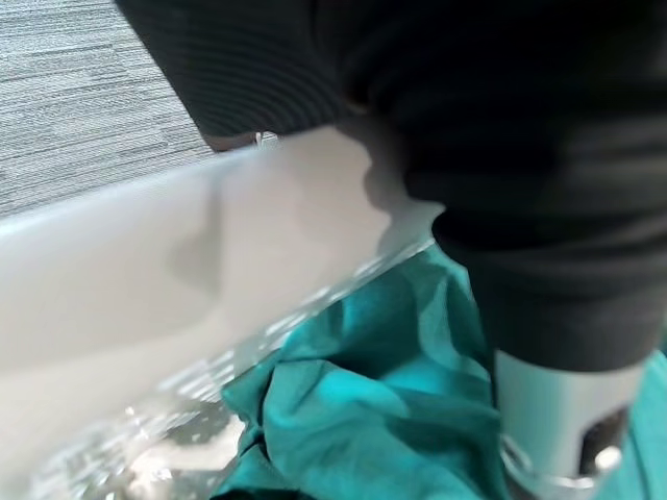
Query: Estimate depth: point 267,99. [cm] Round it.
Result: ~8 cm
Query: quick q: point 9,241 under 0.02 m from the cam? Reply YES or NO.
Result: NO
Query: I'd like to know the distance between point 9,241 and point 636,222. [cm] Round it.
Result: ~9 cm
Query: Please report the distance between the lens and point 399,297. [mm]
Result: ~127 mm
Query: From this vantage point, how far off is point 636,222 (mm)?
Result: ~45 mm
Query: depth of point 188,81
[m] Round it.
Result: ~0.08 m
